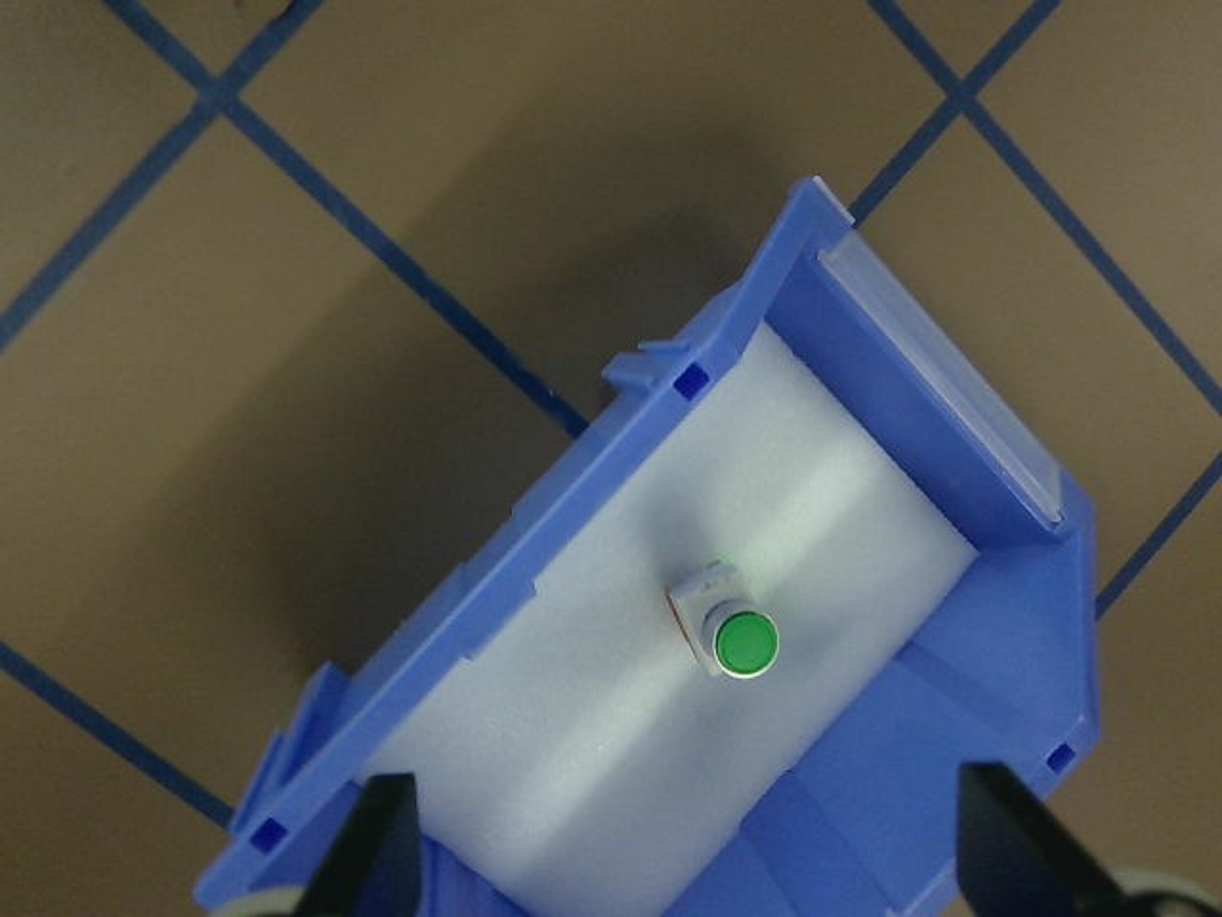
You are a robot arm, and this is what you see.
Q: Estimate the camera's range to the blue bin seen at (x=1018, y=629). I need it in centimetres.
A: 38.5
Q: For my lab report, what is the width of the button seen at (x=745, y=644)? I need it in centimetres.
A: 2.8
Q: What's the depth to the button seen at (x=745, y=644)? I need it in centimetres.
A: 38.1
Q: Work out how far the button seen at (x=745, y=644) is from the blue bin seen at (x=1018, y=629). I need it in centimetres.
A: 12.0
